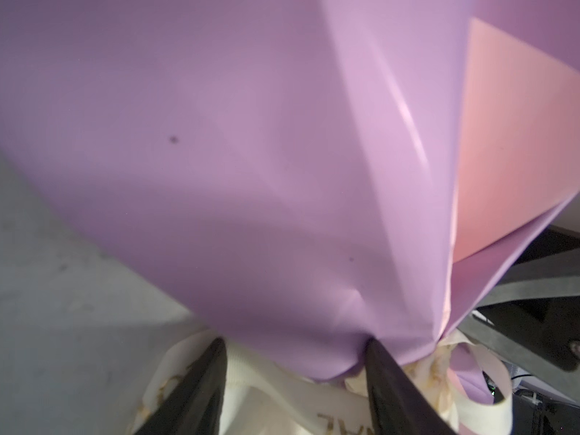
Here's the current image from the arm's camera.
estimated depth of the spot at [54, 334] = 7 centimeters
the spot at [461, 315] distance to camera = 11 centimeters
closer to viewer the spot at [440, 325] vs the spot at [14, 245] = the spot at [14, 245]
